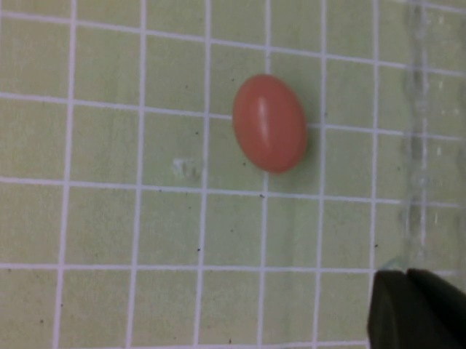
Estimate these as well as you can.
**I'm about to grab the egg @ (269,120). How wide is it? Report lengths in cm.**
approximately 4.2 cm

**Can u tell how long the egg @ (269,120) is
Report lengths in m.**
approximately 0.059 m

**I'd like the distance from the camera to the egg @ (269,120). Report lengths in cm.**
approximately 25.0 cm

